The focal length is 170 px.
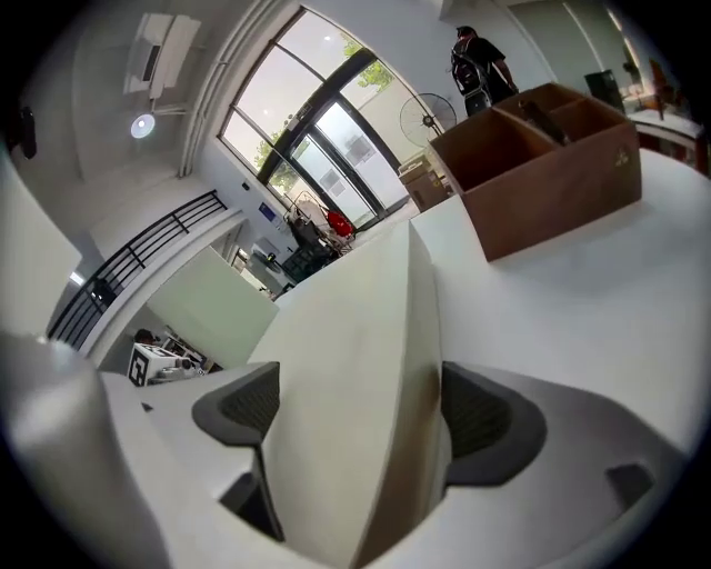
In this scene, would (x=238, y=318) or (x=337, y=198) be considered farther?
(x=337, y=198)

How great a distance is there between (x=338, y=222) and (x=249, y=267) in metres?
3.19

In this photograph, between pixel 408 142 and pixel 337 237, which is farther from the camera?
pixel 337 237

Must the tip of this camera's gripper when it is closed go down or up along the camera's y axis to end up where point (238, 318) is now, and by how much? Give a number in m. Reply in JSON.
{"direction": "down", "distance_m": 0.058}

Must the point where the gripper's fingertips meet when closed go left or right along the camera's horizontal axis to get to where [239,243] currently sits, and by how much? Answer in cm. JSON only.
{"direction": "left", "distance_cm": 365.8}

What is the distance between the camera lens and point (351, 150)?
8.680 feet

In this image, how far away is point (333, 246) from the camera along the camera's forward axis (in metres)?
3.35

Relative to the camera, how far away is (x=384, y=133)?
2.30 metres

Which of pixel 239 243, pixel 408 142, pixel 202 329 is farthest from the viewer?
pixel 239 243

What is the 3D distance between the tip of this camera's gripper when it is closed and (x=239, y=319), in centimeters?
44.0

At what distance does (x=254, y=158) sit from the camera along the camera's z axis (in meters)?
3.08

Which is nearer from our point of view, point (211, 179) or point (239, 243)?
point (211, 179)

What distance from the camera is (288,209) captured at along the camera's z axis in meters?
3.75

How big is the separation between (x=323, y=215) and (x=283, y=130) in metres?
1.97

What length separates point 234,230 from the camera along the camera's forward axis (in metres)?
4.15

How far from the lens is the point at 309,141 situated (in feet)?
8.72

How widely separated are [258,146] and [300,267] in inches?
124.29

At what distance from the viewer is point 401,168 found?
7.657ft

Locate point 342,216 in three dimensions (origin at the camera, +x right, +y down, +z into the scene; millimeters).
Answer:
(-285, -1401, 3598)

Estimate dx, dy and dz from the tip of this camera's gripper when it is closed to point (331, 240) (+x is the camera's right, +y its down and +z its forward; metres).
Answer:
(-0.485, -0.841, 3.267)

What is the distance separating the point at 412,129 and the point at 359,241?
225.6cm

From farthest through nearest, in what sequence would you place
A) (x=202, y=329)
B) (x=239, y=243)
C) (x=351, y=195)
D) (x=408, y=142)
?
(x=239, y=243) > (x=351, y=195) > (x=408, y=142) > (x=202, y=329)

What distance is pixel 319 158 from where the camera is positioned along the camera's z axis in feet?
9.37

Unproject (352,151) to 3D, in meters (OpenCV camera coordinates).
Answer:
(-0.050, -2.350, 2.653)

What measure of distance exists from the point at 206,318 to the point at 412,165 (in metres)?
2.83

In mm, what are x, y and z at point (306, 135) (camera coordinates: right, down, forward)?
(-955, -2782, 2570)

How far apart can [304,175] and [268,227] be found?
1664 mm
